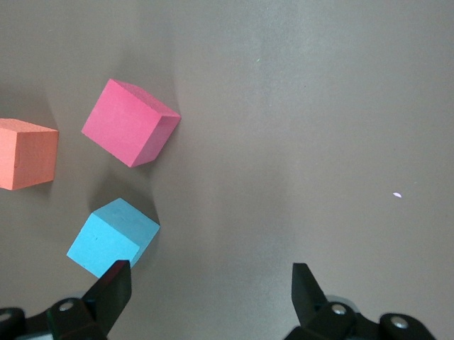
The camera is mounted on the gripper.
- An arrow drawn on the photo from the orange block at (27, 143) to the light blue block at (117, 233) points which way horizontally, right or left?
- Right
- To swap the light blue block at (117, 233) and the orange block at (27, 143), which way should someone at the camera slide the orange block at (27, 143), right or left?
- Right
